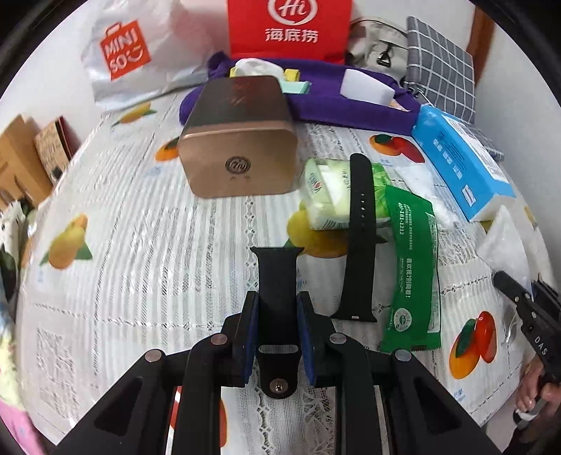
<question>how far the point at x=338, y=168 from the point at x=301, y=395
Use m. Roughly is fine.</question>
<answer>approx 0.16 metres</answer>
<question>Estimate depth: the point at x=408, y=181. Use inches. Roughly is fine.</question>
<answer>I'd say 8 inches.</answer>
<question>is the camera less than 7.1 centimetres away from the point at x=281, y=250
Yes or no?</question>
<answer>no</answer>
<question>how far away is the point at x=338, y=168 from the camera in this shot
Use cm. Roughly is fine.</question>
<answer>Depth: 16 centimetres.</answer>
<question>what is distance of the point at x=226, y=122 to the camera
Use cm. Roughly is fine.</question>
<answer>It's about 13 centimetres away.</answer>
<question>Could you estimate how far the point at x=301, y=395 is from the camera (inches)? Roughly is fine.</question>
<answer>The depth is 4 inches.</answer>
